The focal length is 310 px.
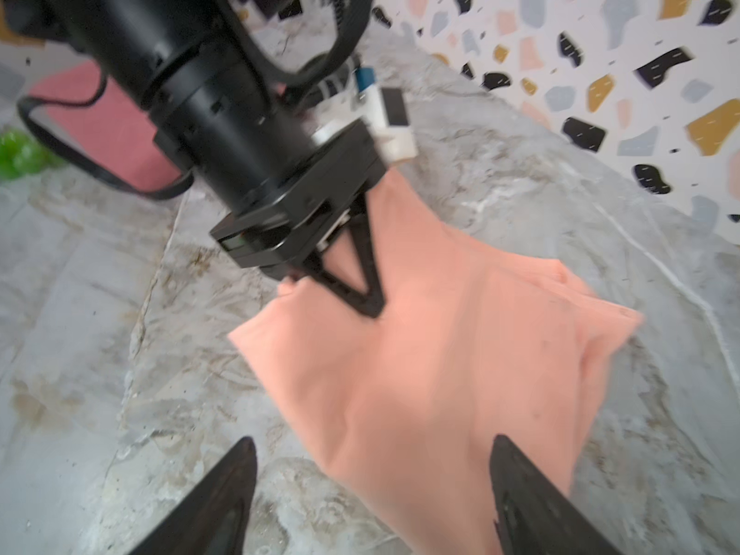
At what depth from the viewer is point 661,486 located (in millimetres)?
225

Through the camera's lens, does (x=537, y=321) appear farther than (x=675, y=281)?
No

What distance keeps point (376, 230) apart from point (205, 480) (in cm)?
15.0

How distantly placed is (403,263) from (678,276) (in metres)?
0.318

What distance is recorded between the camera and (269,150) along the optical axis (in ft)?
0.470

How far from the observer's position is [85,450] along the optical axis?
215mm

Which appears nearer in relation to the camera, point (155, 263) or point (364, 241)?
point (364, 241)

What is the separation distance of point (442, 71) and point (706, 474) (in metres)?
0.527

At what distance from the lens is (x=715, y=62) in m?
0.307

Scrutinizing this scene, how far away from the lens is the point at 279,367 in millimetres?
161

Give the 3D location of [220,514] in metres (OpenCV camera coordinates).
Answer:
(-0.035, 0.052, 0.073)

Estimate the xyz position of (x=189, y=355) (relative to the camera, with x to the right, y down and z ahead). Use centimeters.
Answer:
(-14.3, 5.8, 25.0)

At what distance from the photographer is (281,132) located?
0.147 meters

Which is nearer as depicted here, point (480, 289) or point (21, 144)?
point (480, 289)

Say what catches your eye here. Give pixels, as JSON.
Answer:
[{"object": "peach tee", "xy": [441, 375]}]

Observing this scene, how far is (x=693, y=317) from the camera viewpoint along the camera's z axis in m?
0.297

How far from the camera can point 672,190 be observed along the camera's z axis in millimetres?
385

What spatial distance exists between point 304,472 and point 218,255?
193 millimetres
